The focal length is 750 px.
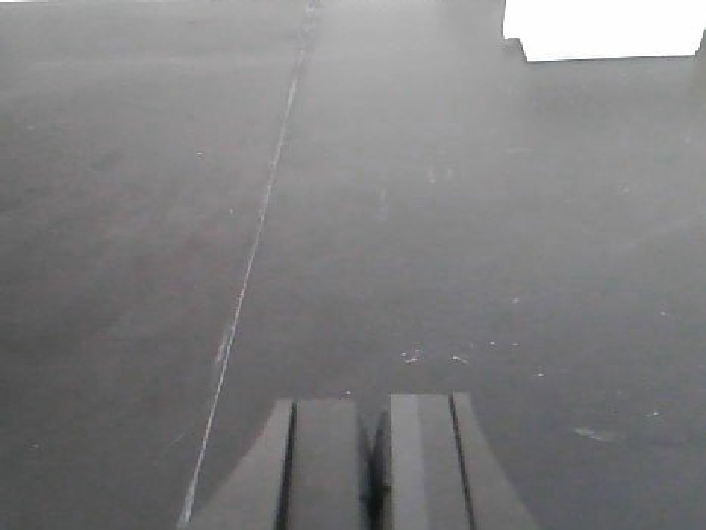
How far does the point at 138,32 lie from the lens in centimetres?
68.8

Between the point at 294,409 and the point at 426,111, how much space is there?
44.0cm

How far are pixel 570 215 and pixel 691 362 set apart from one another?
0.119 metres

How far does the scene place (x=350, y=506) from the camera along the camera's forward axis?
91 mm

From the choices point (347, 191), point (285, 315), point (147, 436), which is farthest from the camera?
point (347, 191)

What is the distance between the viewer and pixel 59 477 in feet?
0.945

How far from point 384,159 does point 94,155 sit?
0.192 meters

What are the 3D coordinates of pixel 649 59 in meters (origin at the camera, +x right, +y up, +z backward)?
(0.227, 0.158, -0.571)

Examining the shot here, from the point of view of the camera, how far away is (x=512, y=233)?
39.7 centimetres

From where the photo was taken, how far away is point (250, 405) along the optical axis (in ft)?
1.022

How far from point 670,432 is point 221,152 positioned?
32.5 centimetres

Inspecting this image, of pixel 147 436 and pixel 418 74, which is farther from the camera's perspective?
pixel 418 74

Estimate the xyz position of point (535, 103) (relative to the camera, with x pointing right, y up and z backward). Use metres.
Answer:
(0.129, 0.114, -0.524)

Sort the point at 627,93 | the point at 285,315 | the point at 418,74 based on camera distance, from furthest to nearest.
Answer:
the point at 418,74 > the point at 627,93 > the point at 285,315

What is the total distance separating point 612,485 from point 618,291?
0.113m

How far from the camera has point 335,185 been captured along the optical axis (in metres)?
0.451

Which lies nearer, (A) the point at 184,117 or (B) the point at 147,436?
(B) the point at 147,436

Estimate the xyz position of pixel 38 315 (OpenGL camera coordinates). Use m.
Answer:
(-0.152, -0.025, -0.368)

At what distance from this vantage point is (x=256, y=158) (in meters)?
0.484

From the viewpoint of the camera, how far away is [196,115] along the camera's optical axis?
54.0 cm

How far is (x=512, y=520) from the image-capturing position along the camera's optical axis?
8.6 cm

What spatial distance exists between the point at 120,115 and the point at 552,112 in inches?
12.10

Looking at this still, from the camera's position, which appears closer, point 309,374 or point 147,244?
point 309,374
